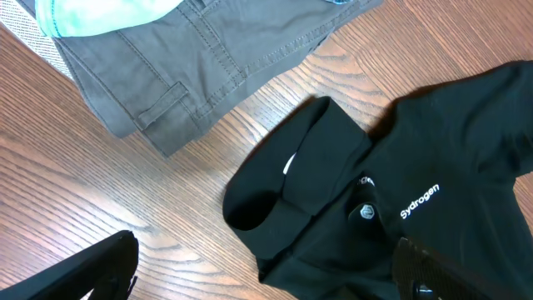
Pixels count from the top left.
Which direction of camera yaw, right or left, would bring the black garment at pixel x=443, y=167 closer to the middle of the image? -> right
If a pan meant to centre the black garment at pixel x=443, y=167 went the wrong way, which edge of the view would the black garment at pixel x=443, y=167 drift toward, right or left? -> right
